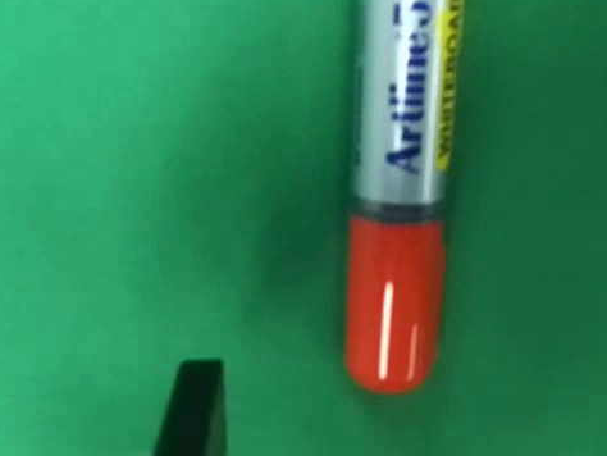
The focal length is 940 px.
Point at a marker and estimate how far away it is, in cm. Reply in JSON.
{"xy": [401, 149], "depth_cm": 16.5}
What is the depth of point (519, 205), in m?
0.183
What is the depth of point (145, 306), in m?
0.191
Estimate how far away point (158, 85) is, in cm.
17.5
